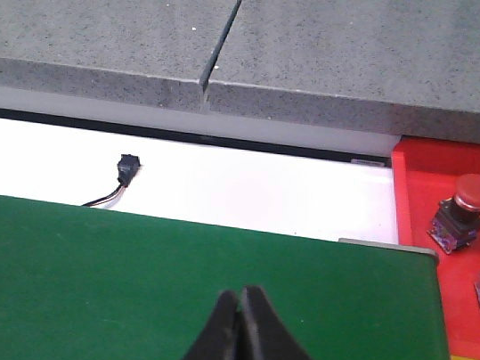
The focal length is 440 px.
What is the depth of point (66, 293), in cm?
32.3
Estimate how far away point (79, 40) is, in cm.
51.7
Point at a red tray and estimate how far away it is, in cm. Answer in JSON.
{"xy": [428, 165], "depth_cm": 49.7}
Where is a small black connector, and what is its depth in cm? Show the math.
Pixel: (129, 164)
Edge pixels: (120, 182), (133, 155)
Span in the image = √((133 − 120)² + (182 − 155)²) = 30 px
True span ≈ 3.6 cm
Depth = focal length × true span ÷ span in the image = 440 × 3.6 ÷ 30 = 52.8 cm
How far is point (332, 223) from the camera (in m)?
0.460
